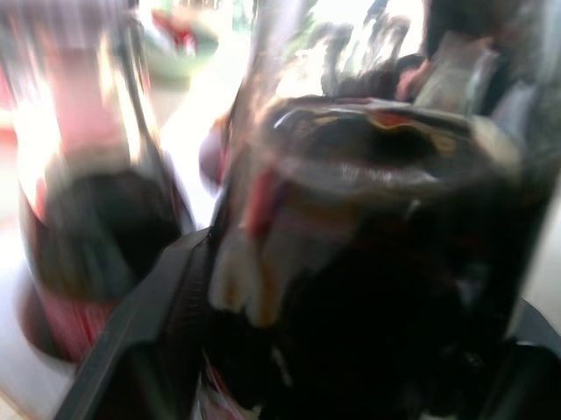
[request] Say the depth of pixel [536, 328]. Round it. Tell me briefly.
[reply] From the viewpoint of this photo, pixel [536, 328] is 6 centimetres away.
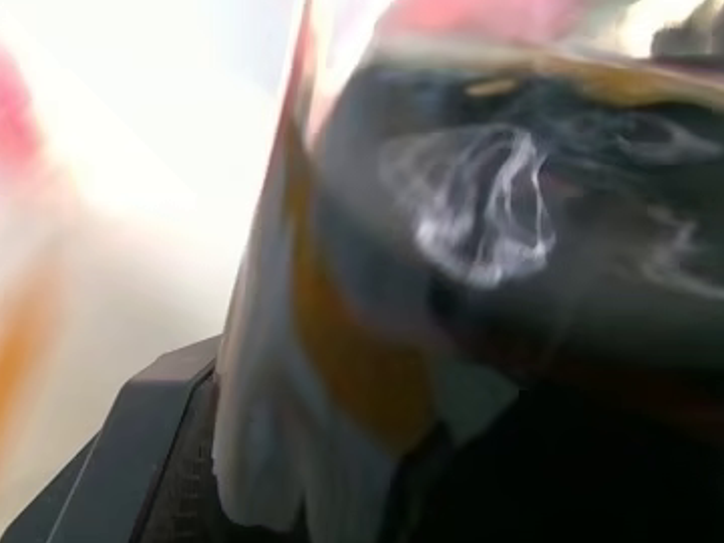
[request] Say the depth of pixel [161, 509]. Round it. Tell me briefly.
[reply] From the viewpoint of this photo, pixel [161, 509] is 6 centimetres away.
